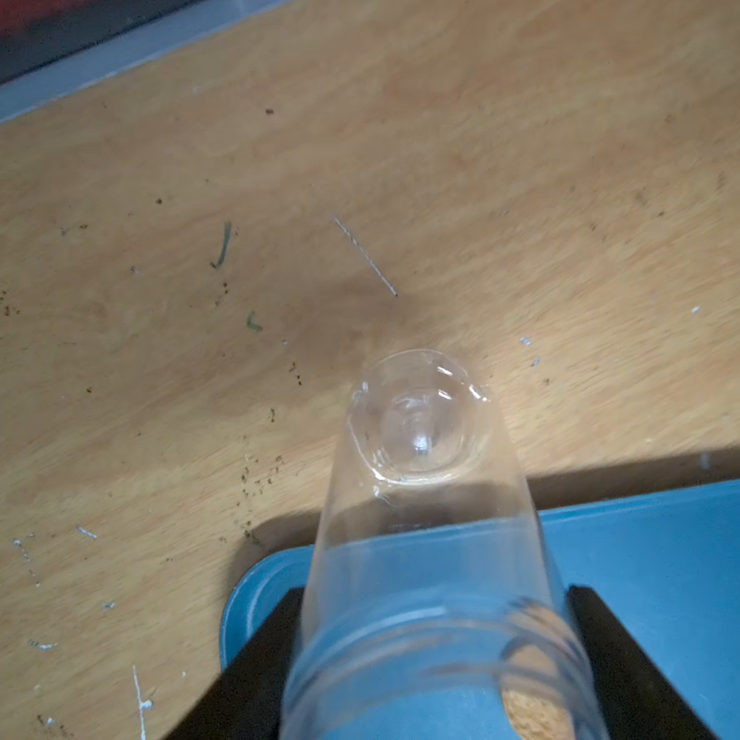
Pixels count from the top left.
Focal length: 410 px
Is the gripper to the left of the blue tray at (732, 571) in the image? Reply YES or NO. YES
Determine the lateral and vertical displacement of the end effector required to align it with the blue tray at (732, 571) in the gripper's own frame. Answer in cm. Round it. The gripper should go 15 cm right and 8 cm down.
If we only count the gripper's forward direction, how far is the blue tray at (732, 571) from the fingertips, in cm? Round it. The blue tray at (732, 571) is 8 cm ahead.
